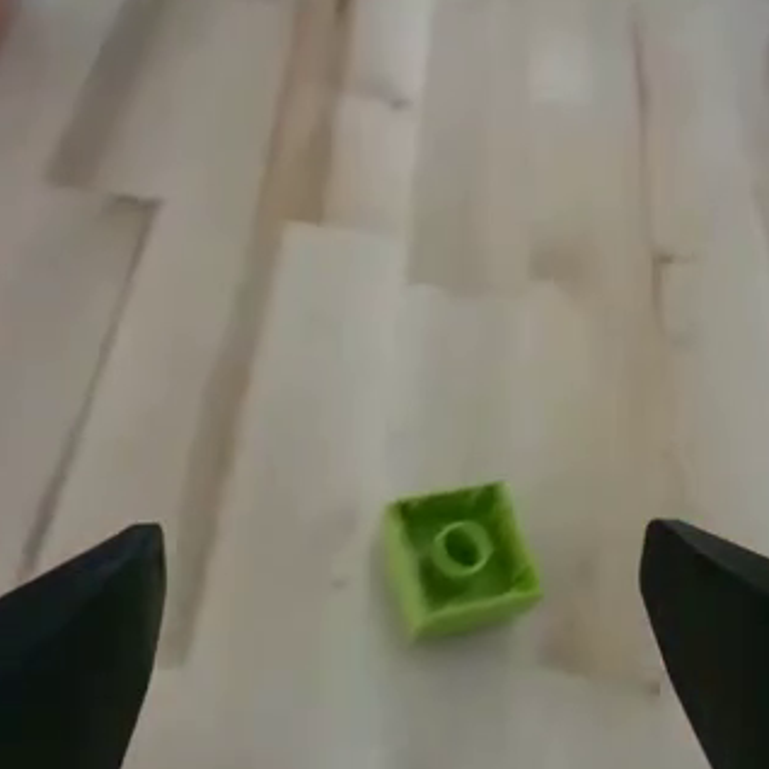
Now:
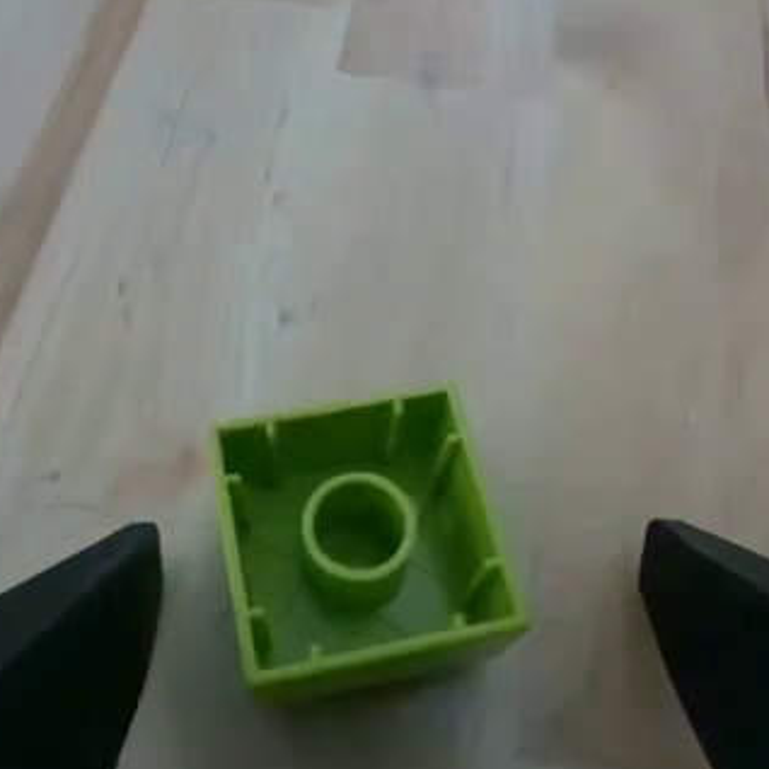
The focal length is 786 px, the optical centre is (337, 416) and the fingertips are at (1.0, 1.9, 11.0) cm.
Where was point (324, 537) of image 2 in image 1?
[440, 555]
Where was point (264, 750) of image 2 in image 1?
[405, 668]
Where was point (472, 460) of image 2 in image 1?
[512, 517]
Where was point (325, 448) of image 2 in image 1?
[442, 511]
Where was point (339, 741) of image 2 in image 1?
[446, 658]
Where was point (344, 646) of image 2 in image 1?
[461, 603]
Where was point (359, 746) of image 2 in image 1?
[452, 662]
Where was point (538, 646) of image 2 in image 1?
[545, 608]
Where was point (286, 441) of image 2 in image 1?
[422, 508]
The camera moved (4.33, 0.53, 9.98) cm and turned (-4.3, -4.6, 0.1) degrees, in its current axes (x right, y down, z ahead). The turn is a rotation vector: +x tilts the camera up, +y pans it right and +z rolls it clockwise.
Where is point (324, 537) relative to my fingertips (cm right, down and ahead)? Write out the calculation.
Same point in image 1: (440, 555)
Lens distortion: small
With the camera's turn undone = (440, 555) rotated by (4.3, 4.6, -0.1) degrees = (504, 496)
Shift in x = 504 - 324 = 180 px
Pixels from centre = 504 - 337 = 167 px
Depth = (focal length * move right - pixels from centre * move ahead) / shift = (786 * 4.33 - 167 * 9.98) / 180 = (3403.38 - 1666.66) / 180 = 1736.72 / 180 = 9.6 cm
Right of the camera = (x - centre x) * depth / focal length = (324 - 337) * 9.6 / 786 = -0.2 cm
Down from the camera = (y - centre y) * depth / focal length = (537 - 416) * 9.6 / 786 = 1.5 cm
Offset = (right, down, depth) - fingertips = (-0.2, 1.5, 9.6) - (1.0, 1.9, 11.0) = (-1.2, -0.4, -1.4) cm
Would the fingertips close on that exact spot? yes
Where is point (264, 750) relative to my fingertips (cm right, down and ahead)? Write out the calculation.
Same point in image 1: (405, 668)
Lens distortion: small
With the camera's turn undone = (405, 668) rotated by (4.3, 4.6, -0.1) degrees = (467, 606)
Shift in x = 467 - 264 = 203 px
Pixels from centre = 467 - 337 = 130 px
Depth = (focal length * move right - pixels from centre * move ahead) / shift = (786 * 4.33 - 130 * 9.98) / 203 = (3403.38 - 1297.4) / 203 = 2105.98 / 203 = 10.4 cm
Right of the camera = (x - centre x) * depth / focal length = (264 - 337) * 10.4 / 786 = -1.0 cm
Down from the camera = (y - centre y) * depth / focal length = (750 - 416) * 10.4 / 786 = 4.4 cm
Offset = (right, down, depth) - fingertips = (-1.0, 4.4, 10.4) - (1.0, 1.9, 11.0) = (-2.0, 2.5, -0.6) cm
Would the fingertips close on that exact spot? no
